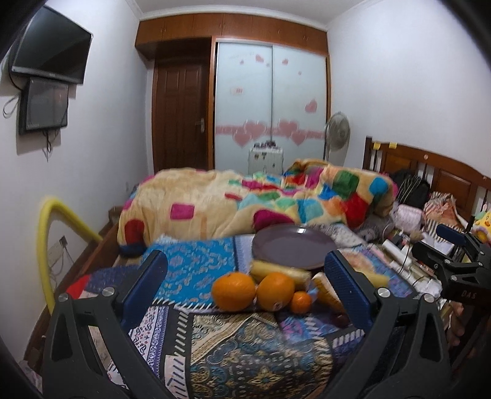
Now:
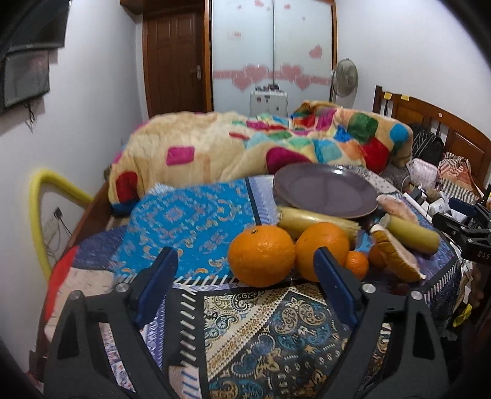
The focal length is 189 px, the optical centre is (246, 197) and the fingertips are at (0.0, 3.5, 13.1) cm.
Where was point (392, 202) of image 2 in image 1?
[347, 255]
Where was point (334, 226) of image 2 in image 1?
[282, 275]
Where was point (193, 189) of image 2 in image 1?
[191, 243]
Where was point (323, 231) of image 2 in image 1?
[274, 277]
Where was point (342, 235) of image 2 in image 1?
[287, 281]
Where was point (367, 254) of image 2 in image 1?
[315, 294]
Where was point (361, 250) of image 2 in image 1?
[310, 291]
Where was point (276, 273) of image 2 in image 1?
[241, 301]
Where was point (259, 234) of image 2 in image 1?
[231, 277]
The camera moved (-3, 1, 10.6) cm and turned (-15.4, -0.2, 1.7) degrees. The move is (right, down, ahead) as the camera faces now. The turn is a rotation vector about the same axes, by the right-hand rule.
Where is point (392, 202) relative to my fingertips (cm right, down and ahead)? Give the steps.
In image 1: (347, 255)
Lens distortion: too large to triangulate
Estimated depth ≈ 23.9 cm
Right of the camera ≈ 23.7 cm
Down from the camera ≈ 0.7 cm
From the fingertips = (right, down, depth) − fingertips = (23.7, 0.7, 23.9) − (0.0, 3.5, 13.1) = (23.7, -2.8, 10.8) cm
Between the fingers? no
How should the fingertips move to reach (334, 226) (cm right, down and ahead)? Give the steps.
In image 1: (282, 275)
Lens distortion: small
Corrected for the turn = (282, 275) rotated by (15.4, 0.2, -1.7) degrees = (282, 219)
Disparity in x = 282 − 334 = -52 px
Pixels from centre = 282 − 246 = 36 px
Depth = (focal length × move right − pixels from centre × move ahead) ÷ disparity = (189 × (-3) − 36 × 10.6) ÷ (-52) = (-567 − 381.6) ÷ (-52) = -948.6 ÷ (-52) = 18.2 cm
Right of the camera ≈ 9.2 cm
Down from the camera ≈ 3.1 cm
From the fingertips = (right, down, depth) − fingertips = (9.2, 3.1, 18.2) − (0.0, 3.5, 13.1) = (9.2, -0.4, 5.1) cm
Between the fingers? no
